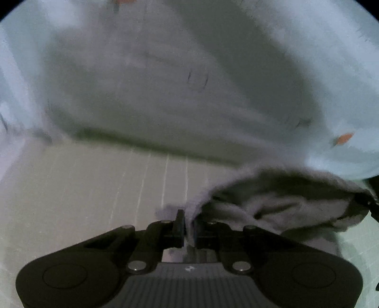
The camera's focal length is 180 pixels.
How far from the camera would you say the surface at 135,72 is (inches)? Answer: 9.5 in
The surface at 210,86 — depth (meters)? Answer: 0.249 m
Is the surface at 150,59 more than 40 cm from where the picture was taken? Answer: Nope
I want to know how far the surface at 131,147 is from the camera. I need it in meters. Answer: 0.358 m
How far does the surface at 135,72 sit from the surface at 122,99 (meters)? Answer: 0.061 m
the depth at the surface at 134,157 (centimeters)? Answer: 33.6 cm
